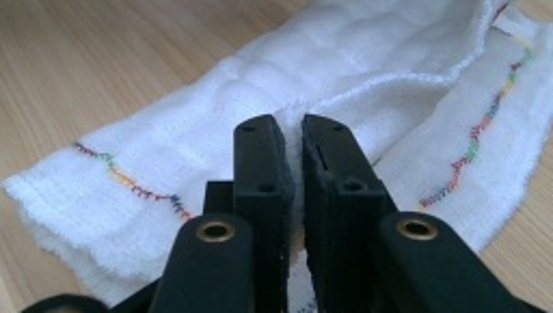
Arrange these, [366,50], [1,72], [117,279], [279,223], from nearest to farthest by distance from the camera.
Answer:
[279,223] < [117,279] < [1,72] < [366,50]

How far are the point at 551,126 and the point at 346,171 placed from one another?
21.0 centimetres

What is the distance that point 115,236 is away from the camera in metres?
0.16

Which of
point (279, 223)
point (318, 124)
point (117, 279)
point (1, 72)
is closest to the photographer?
point (279, 223)

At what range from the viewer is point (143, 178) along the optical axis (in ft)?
0.57

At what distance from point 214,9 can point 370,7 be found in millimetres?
85

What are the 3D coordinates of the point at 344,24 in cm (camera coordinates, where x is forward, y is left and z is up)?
(24.5, -3.6, 7.0)

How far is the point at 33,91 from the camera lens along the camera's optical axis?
19.2cm

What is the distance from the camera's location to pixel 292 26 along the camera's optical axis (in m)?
0.24

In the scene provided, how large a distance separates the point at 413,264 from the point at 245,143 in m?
0.04

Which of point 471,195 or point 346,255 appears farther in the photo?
point 471,195

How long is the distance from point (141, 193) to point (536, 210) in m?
0.17

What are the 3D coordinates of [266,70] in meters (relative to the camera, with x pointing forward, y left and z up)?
(0.217, 0.005, 0.041)

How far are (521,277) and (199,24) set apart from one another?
7.25 inches

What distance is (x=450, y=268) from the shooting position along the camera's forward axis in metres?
0.07

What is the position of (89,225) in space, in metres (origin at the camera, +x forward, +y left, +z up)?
(0.162, 0.066, -0.024)

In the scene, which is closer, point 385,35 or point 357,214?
point 357,214

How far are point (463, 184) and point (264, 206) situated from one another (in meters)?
0.15

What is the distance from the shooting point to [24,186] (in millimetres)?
162

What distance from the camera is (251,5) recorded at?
252 millimetres

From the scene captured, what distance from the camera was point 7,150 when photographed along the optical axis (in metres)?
0.17

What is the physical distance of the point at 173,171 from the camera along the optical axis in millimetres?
180

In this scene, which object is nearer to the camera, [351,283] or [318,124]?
[351,283]
